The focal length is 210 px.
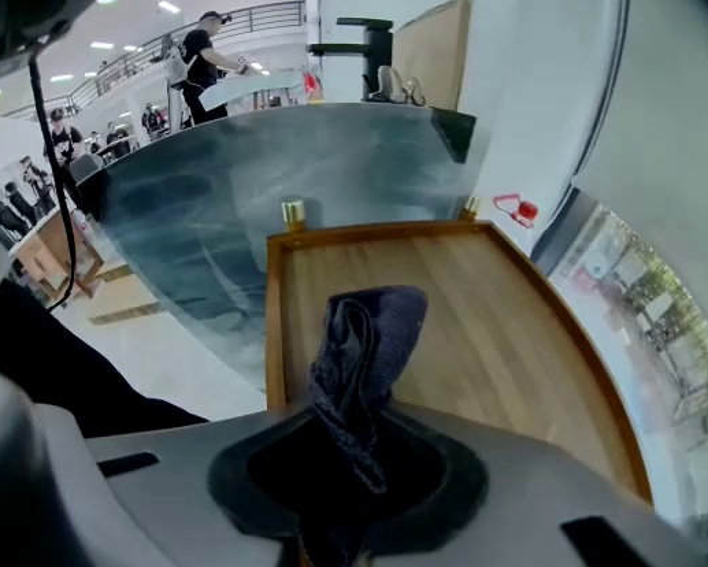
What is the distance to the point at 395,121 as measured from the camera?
0.194 meters

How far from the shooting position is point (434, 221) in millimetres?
252

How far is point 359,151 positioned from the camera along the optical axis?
0.697ft

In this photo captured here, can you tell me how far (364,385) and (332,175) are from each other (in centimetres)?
22.2

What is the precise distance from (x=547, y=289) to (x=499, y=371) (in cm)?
13.1

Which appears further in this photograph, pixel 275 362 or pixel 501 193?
pixel 501 193

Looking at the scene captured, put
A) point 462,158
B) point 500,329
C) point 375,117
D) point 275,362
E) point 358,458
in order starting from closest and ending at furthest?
point 358,458
point 275,362
point 500,329
point 375,117
point 462,158

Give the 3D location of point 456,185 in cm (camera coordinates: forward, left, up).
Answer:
(26.1, -14.3, 14.0)

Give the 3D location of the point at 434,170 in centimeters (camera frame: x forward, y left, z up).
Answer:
(24.1, -10.3, 14.7)

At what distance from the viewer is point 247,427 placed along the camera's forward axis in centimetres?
6.6

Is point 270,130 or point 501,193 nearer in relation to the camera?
point 270,130

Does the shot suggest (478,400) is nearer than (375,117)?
Yes

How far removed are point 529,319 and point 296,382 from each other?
8.87 inches

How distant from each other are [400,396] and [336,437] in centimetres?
5.9

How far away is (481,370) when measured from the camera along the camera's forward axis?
13.8 cm

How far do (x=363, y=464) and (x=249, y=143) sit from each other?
0.915ft

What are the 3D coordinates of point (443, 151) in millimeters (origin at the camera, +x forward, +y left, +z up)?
(225, -109, 166)

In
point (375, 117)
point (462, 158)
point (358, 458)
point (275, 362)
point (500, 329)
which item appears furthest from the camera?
point (462, 158)

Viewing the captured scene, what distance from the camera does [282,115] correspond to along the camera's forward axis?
0.171 metres

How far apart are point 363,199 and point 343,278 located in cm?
12.2

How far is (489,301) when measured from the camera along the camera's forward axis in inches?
7.26

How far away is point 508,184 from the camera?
27.2cm

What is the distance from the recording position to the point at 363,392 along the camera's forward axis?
9.2cm
